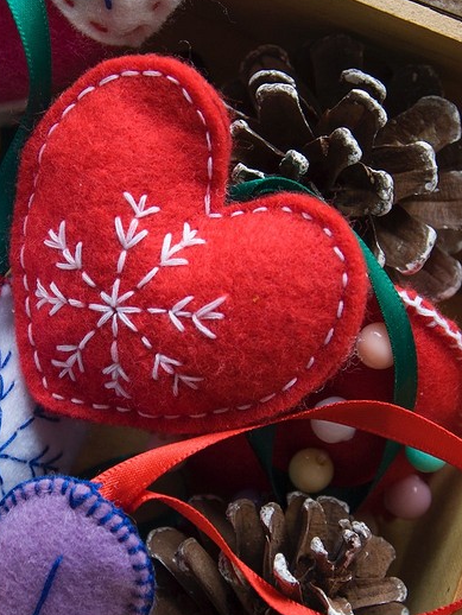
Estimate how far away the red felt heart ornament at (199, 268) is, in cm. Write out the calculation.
Edge pixels: (171, 57), (171, 434)
True span ≈ 7.3 cm
Span in pixels = 434 - 57 = 377 px
Focal length ≈ 1950 px
Depth = focal length × true span / span in pixels = 1950 × 7.3 / 377 = 37.8 cm
